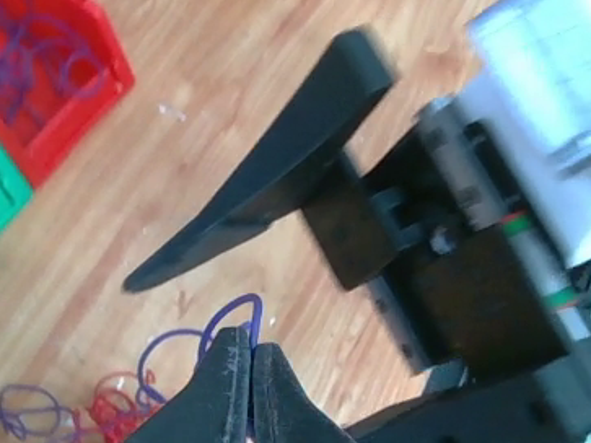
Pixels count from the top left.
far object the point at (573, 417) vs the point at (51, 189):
the point at (51, 189)
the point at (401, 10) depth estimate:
70.3 centimetres
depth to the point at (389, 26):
68.9 centimetres
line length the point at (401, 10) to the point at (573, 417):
58.1 centimetres
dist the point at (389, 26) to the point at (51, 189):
36.1 centimetres
